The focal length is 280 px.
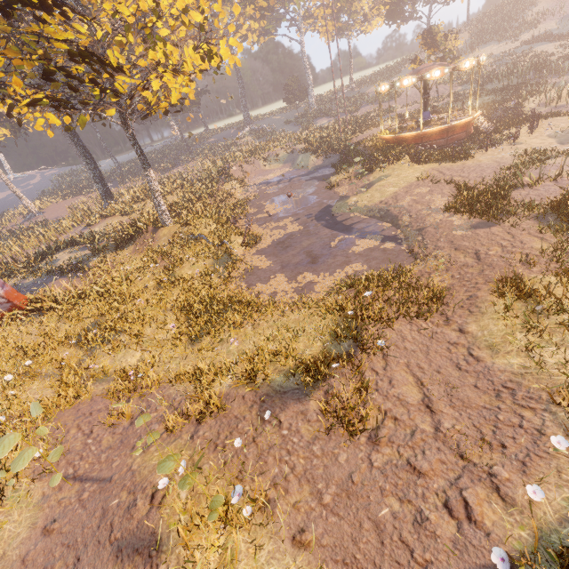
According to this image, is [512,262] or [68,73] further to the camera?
[68,73]

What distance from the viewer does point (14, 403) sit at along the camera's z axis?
8.47 m

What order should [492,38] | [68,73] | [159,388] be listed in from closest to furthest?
[159,388]
[68,73]
[492,38]

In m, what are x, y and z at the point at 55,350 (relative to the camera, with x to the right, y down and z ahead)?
(-8.77, 2.54, 10.90)

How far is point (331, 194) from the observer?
20500 mm

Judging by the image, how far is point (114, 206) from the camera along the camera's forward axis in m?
28.1

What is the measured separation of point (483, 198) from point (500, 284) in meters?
6.84

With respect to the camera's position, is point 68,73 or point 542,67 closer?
point 68,73

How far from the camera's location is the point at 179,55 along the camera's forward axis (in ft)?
43.7

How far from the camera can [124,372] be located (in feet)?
30.2

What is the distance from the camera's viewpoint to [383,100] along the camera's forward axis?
43219mm

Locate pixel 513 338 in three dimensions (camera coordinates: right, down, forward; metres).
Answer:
(4.97, 1.17, 6.17)

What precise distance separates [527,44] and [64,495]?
207 ft

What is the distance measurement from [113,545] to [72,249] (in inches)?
935

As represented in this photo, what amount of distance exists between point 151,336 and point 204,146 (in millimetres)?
53758

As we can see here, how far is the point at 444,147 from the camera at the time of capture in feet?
74.1

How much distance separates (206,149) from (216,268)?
45.6 m

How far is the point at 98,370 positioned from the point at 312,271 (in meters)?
8.66

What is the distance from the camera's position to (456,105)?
103 feet

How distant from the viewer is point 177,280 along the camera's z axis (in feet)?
42.5

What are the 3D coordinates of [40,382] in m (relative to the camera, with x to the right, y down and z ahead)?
(-8.16, 3.29, 9.52)

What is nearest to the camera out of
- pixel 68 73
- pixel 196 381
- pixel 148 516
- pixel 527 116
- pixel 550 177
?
pixel 148 516
